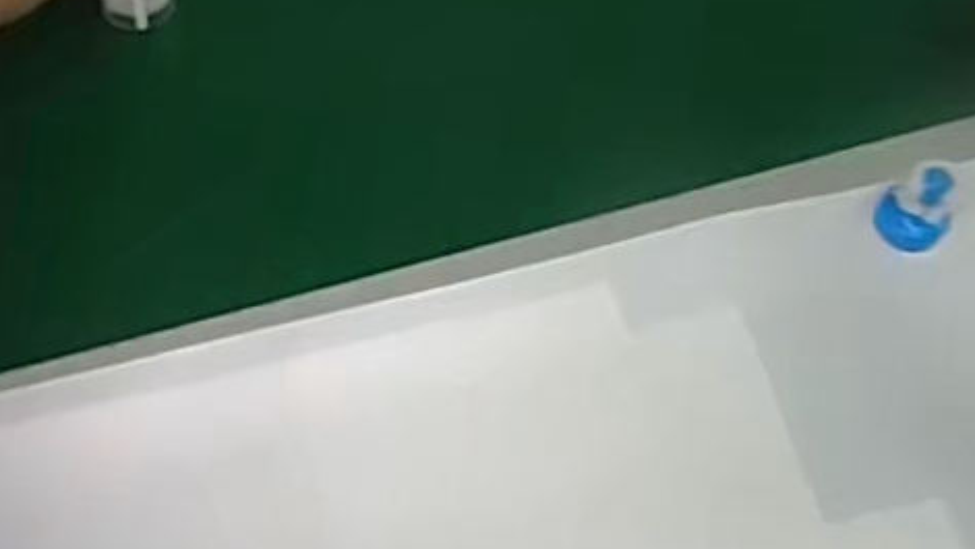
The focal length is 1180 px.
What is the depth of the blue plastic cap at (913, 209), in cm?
31.1
